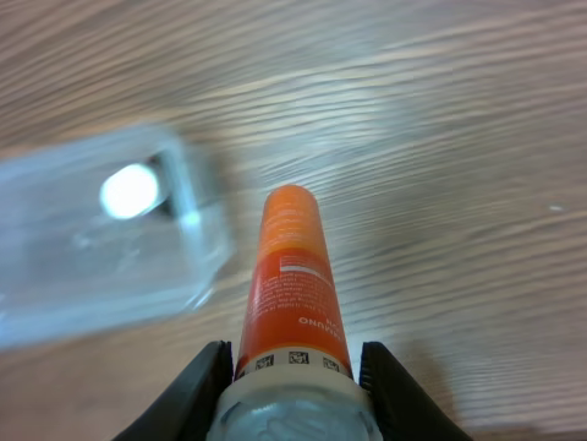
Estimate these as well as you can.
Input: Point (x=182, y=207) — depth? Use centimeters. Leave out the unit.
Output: 37.3
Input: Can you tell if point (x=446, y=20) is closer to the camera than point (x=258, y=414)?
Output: no
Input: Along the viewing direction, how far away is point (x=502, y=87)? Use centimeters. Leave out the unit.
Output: 31.7
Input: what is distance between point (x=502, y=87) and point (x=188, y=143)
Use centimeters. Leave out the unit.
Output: 27.0
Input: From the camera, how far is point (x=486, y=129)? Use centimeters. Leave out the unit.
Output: 32.4
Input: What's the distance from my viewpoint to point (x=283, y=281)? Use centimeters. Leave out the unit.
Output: 10.8
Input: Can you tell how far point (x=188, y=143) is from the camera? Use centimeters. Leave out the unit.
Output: 36.3
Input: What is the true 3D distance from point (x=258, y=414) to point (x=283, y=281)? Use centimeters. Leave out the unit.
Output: 4.2
